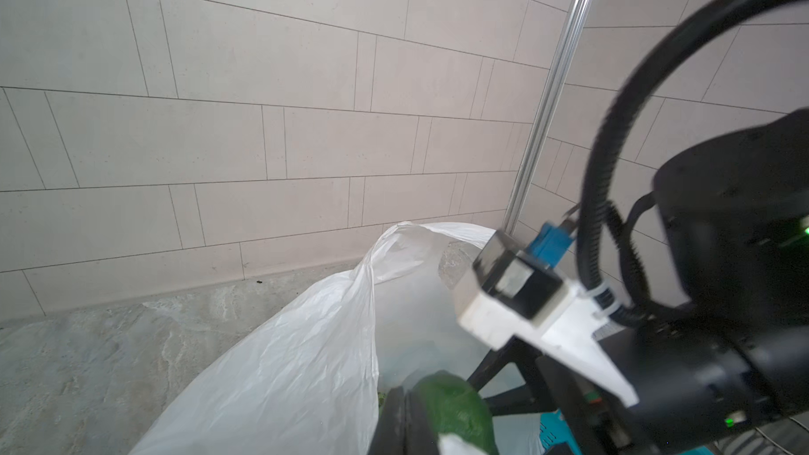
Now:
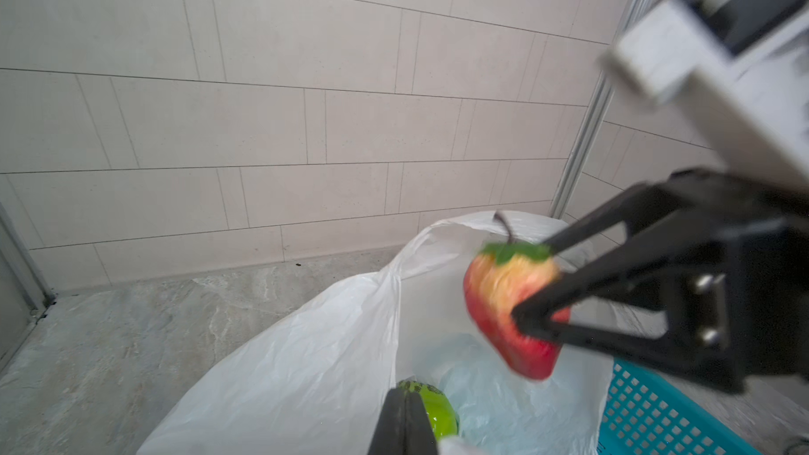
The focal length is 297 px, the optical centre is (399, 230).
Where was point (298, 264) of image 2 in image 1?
[259, 281]
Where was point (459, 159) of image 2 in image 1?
[419, 173]
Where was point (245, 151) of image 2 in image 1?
[199, 167]
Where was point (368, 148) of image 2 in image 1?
[329, 164]
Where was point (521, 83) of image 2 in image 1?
[473, 102]
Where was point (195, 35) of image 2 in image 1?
[143, 51]
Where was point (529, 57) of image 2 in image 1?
[479, 79]
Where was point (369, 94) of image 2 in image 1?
[328, 111]
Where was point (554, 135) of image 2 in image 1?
[505, 149]
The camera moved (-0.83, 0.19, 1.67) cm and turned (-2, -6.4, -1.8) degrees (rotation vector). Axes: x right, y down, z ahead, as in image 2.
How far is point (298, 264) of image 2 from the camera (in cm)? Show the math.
In image 1: (259, 281)
Lens distortion: small
Corrected for the turn = (259, 281) rotated by (2, 6.4, 1.8) degrees = (297, 265)
Parallax in x = 297 − 298 = -1 px, too small to triangulate
Estimated depth ≈ 63.0 cm
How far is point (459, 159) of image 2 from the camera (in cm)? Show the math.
In image 1: (419, 173)
Lens distortion: small
Corrected for the turn = (419, 173) rotated by (2, 6.4, 1.8) degrees = (455, 162)
Parallax in x = 455 − 459 = -4 px, too small to triangulate
Estimated depth ≈ 72.2 cm
